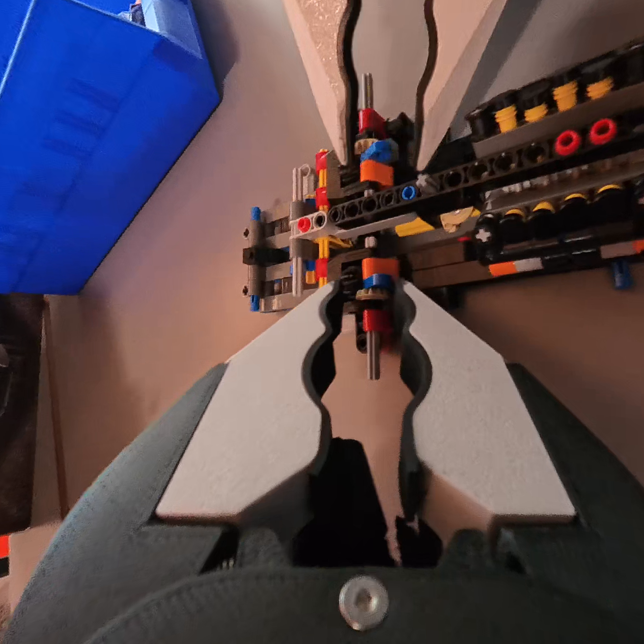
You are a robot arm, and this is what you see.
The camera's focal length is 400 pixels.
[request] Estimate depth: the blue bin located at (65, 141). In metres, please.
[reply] 0.278 m
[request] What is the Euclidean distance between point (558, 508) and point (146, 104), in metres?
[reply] 0.311 m
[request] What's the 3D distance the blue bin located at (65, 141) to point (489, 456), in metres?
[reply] 0.317 m
